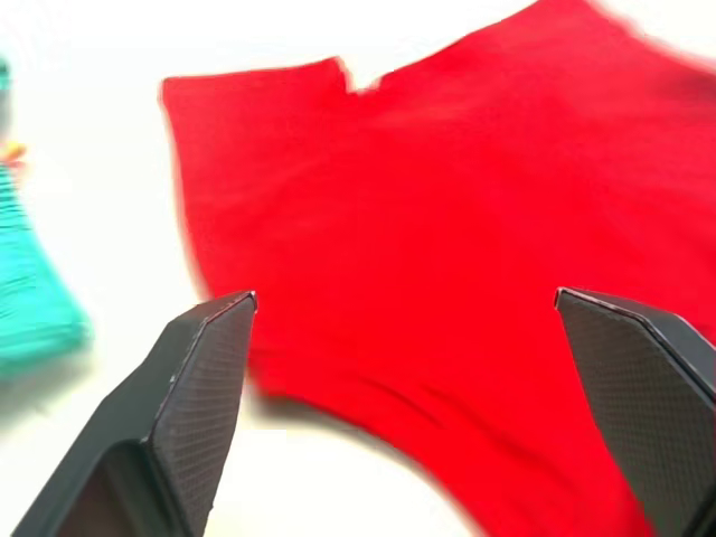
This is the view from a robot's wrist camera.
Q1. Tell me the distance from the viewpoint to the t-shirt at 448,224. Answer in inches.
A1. 8.9 in

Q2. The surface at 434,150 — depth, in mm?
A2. 258 mm

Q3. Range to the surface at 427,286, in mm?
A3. 204 mm

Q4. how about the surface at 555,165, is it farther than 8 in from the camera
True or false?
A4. True

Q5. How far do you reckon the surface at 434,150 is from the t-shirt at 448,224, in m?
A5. 0.056 m

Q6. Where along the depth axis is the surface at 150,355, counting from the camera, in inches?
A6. 2.7 in

